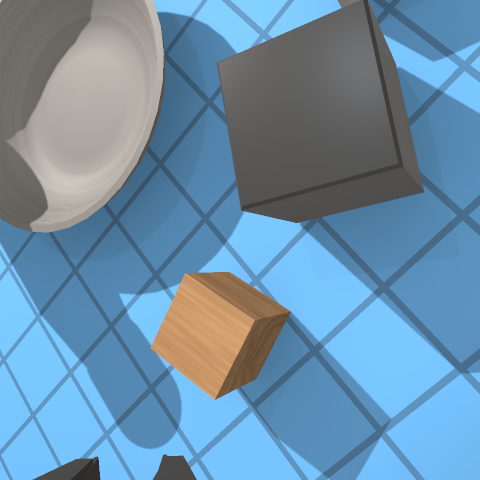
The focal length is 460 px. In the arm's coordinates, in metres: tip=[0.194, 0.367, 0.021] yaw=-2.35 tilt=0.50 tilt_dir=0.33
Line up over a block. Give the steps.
Block: pixel (219, 331)
Where the gripper would land: (275, 385)
Offset right in the picture ≈ -0.006 m
Offset up in the picture ≈ 0.022 m
Picture right, in the arm's axes = (cos(yaw), sin(yaw)) = (cos(-2.35), sin(-2.35)) = (-0.703, -0.711)
Picture up, in the arm's axes = (-sin(yaw), cos(yaw)) = (0.711, -0.703)
Move = offset right × picture right + offset up × picture up = -0.006 × (-0.703, -0.711) + 0.022 × (0.711, -0.703) = (0.020, -0.011) m
New position = tip + move = (0.194, 0.367) + (0.020, -0.011) = (0.214, 0.356) m
Length of the move = √(0.020² + (-0.011)²) = 0.023 m
Already lined up (within 0.02 m)? 0.023 ≥ 0.02, so no
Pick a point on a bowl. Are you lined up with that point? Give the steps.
Bowl: pixel (60, 106)
Where the gripper would land: (275, 385)
Offset right in the picture ≈ -0.103 m
Offset up in the picture ≈ 0.118 m
Picture right, in the arm's axes = (cos(yaw), sin(yaw)) = (cos(-2.35), sin(-2.35)) = (-0.703, -0.711)
Picture up, in the arm's axes = (-sin(yaw), cos(yaw)) = (0.711, -0.703)
Move = offset right × picture right + offset up × picture up = -0.103 × (-0.703, -0.711) + 0.118 × (0.711, -0.703) = (0.156, -0.010) m
New position = tip + move = (0.194, 0.367) + (0.156, -0.010) = (0.350, 0.357) m
Length of the move = √(0.156² + (-0.010)²) = 0.156 m
Lined up (within 0.02 m)? 0.156 ≥ 0.02, so no
